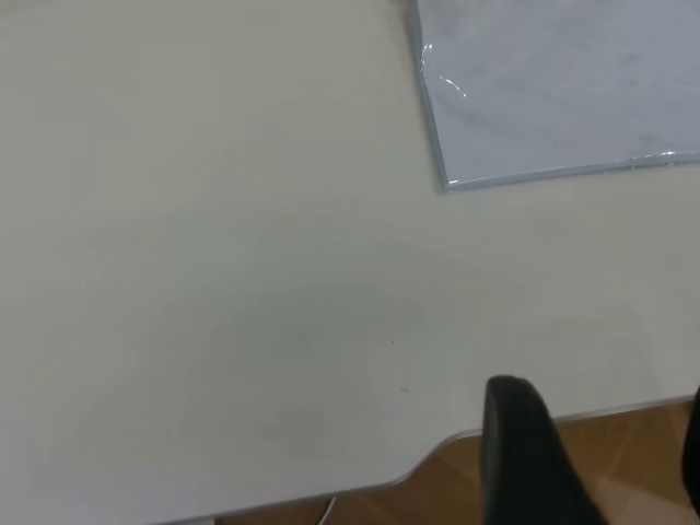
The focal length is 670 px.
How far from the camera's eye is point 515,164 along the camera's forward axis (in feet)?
1.841

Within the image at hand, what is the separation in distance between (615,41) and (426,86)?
0.186 meters

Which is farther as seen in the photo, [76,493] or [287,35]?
[287,35]

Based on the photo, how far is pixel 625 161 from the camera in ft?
1.858

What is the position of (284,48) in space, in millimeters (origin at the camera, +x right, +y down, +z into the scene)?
(-66, -203, 614)

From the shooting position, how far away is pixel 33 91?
584 millimetres

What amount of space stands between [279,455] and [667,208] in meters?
0.364

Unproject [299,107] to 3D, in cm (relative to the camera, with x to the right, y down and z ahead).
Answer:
(-5.1, -14.2, 58.5)

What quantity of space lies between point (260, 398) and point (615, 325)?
26.6cm

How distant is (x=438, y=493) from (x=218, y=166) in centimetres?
91.7

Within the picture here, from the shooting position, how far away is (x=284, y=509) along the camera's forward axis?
444 millimetres

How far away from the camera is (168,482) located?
44.5 centimetres

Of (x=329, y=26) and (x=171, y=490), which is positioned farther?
(x=329, y=26)

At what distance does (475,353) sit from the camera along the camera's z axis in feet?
1.603

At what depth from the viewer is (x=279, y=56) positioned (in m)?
0.610

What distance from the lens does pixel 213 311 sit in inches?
19.61

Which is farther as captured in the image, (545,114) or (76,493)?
(545,114)

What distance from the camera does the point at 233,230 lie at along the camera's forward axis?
52.9cm

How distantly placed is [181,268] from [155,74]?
196 mm

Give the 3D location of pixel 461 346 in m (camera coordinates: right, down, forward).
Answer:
(0.076, 0.056, 0.491)

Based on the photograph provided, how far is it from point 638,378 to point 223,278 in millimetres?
312
